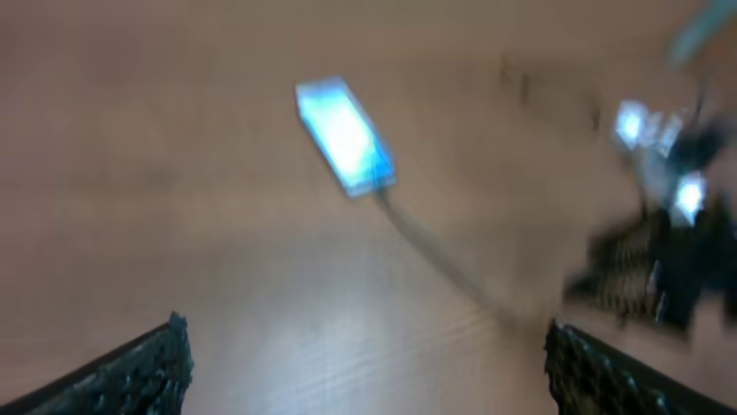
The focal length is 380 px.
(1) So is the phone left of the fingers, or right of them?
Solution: Left.
